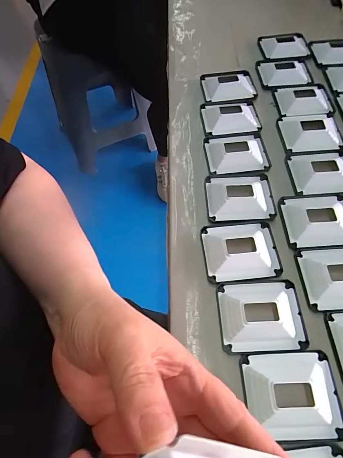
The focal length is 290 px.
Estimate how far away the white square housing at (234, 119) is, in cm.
42.9
